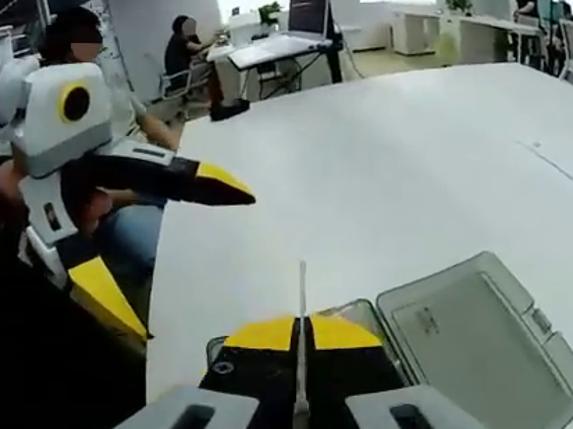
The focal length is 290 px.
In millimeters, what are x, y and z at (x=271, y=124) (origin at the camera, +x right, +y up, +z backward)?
(-30, 184, -583)

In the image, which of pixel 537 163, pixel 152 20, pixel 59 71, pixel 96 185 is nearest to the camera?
pixel 59 71

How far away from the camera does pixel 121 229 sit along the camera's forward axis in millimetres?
747

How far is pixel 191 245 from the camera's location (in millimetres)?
339

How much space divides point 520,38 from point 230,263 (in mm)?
4320

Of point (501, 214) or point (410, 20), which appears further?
point (410, 20)

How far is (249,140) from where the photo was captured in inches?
21.30

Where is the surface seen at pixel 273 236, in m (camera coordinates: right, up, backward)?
(-0.014, -0.025, -0.327)

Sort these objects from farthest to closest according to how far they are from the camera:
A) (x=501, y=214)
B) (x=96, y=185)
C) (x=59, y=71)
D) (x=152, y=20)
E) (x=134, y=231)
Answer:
(x=152, y=20) > (x=134, y=231) > (x=501, y=214) > (x=96, y=185) > (x=59, y=71)

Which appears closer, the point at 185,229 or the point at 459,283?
the point at 459,283

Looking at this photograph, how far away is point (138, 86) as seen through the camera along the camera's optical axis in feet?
13.354

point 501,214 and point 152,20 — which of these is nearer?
point 501,214

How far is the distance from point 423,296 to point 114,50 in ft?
14.479

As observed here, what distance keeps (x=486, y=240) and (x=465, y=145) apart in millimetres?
214

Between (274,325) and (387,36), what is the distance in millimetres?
5404

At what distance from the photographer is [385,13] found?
12.919ft

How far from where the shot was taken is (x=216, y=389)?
0.063m

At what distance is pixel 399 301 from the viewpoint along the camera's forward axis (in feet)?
0.646

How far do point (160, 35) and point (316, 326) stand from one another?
4.964m

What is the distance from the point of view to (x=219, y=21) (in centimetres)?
371.5

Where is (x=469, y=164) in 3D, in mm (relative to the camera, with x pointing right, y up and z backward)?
(261, 66, -358)

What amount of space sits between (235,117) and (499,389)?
69.0cm

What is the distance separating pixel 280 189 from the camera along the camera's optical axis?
1.297 ft
